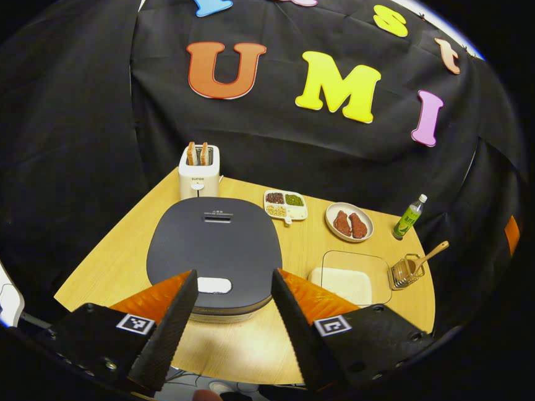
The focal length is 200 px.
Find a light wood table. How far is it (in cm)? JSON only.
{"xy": [123, 261], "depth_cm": 43.0}
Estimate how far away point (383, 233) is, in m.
0.577
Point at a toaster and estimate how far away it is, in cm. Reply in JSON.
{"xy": [198, 175], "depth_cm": 54.2}
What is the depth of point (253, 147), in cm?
80.6
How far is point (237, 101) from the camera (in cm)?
72.5
